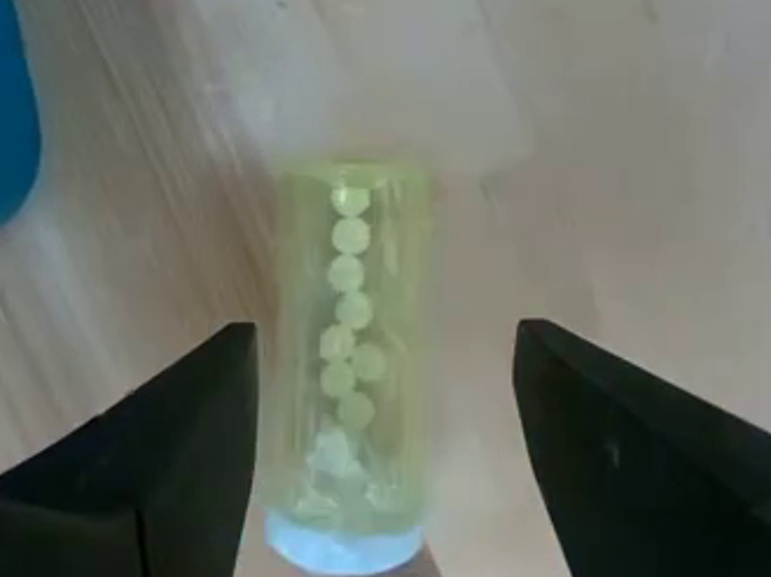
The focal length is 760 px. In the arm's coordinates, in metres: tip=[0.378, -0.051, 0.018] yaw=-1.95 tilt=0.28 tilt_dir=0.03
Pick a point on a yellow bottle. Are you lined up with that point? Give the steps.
Yellow bottle: pixel (349, 379)
Spot straight below the gripper: (399, 326)
Gap right in the picture ≈ -0.008 m
Gap up in the picture ≈ -0.009 m
Picture right, in the arm's axes = (cos(yaw), sin(yaw)) = (cos(-1.95), sin(-1.95)) = (-0.370, -0.929)
Picture up, in the arm's axes = (-sin(yaw), cos(yaw)) = (0.929, -0.370)
Move = gap right * picture right + gap up * picture up = -0.008 * (-0.370, -0.929) + (-0.009) * (0.929, -0.370) = (-0.005, 0.011) m
Target = tip + move = (0.378, -0.051) + (-0.005, 0.011) = (0.373, -0.040) m
Length of the move = sqrt((-0.005)^2 + 0.011^2) = 0.012 m
Lined up (within 0.02 m)? 0.012 < 0.02, so yes
